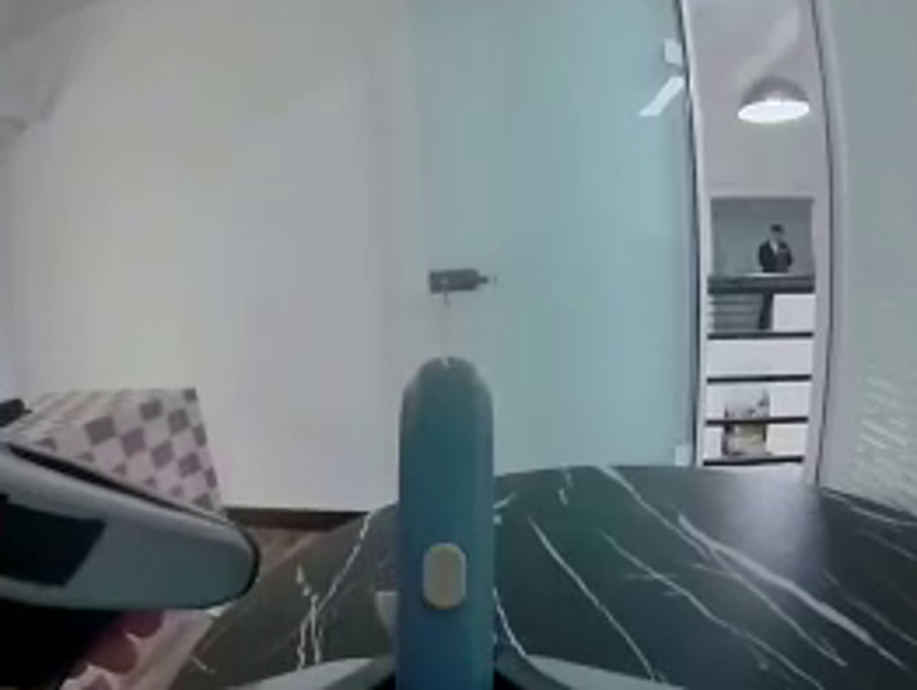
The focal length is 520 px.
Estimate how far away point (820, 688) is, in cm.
31.1
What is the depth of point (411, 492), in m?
0.086
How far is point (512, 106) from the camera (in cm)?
166.2
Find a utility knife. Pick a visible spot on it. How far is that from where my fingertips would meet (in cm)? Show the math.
Where the fingertips would meet: at (424, 645), depth ≈ 10.7 cm
Utility knife: at (446, 537), depth ≈ 8.3 cm
Forward = object depth - fingertip depth = 8.3 - 10.7 = -2.4 cm
Right of the fingertips ≈ 0.5 cm
Down from the fingertips ≈ -3.0 cm
Straight-line distance = √(forward² + right² + down²) = √((-2.4)² + 0.5² + (-3.0)²) = 3.9 cm
